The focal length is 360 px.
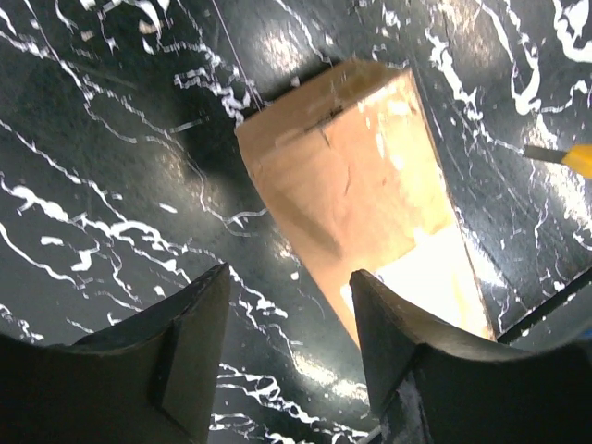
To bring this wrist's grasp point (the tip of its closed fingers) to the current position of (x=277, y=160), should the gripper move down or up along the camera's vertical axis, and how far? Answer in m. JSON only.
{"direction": "up", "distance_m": 0.043}

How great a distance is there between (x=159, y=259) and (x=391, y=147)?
0.159 m

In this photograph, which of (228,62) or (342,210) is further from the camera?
(228,62)

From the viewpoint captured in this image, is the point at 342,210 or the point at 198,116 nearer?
the point at 342,210

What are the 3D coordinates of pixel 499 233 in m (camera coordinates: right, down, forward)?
(0.154, 0.006, 0.273)

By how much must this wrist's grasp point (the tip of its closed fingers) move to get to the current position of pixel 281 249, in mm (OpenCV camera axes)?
(-9, -3, 91)

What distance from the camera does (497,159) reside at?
243 millimetres

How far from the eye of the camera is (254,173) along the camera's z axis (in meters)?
0.136

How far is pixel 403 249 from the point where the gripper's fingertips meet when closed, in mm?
54

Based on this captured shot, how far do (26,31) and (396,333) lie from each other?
0.202m

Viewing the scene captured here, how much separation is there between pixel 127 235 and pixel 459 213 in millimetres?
222

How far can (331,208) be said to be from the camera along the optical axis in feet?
0.487

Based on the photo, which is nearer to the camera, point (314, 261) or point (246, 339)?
point (314, 261)

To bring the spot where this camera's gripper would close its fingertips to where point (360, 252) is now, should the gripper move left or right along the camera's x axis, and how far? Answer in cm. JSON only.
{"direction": "right", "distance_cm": 3.0}

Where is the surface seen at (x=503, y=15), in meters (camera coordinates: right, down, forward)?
(0.116, -0.119, 0.201)

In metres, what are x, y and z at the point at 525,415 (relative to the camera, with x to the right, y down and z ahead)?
(0.028, 0.023, 0.043)

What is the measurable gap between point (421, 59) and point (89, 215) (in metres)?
0.209

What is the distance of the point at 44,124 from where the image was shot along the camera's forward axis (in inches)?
7.11

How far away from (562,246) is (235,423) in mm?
312

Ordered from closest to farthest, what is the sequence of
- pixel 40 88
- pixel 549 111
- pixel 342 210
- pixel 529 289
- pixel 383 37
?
pixel 342 210, pixel 40 88, pixel 383 37, pixel 549 111, pixel 529 289

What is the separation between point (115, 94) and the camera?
181mm

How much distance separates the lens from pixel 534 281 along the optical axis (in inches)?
11.98

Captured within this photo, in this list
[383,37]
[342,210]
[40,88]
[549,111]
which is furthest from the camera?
[549,111]

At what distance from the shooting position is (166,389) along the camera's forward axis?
7.1 cm

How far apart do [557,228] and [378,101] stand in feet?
0.779

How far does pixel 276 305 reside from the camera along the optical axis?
0.855 ft

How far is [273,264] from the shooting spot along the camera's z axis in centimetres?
24.4
